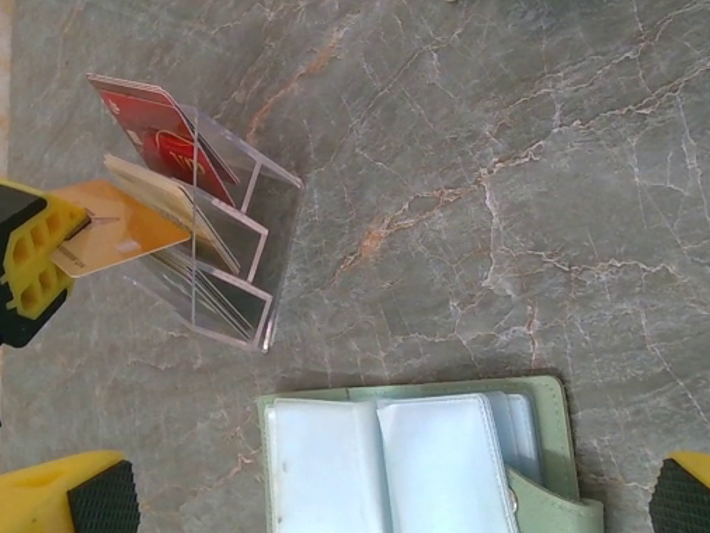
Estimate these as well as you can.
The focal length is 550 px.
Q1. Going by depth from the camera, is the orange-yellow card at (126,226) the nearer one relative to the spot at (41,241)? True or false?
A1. false

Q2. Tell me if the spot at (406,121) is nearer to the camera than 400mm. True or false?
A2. true

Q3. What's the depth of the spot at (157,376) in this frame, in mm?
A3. about 379mm

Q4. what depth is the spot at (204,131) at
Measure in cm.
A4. about 24.2cm

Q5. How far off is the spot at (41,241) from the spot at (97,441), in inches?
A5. about 10.9in

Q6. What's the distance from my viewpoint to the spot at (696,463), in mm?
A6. about 79mm

